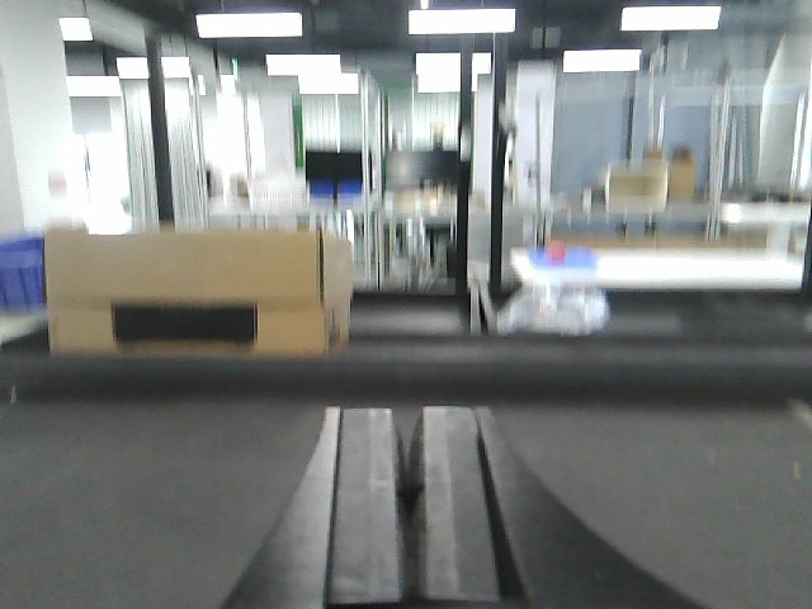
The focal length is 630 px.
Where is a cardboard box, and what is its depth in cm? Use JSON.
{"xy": [241, 292], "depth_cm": 103.0}
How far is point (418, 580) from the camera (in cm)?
7.1
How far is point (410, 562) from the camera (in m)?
0.075
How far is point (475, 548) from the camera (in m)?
0.078
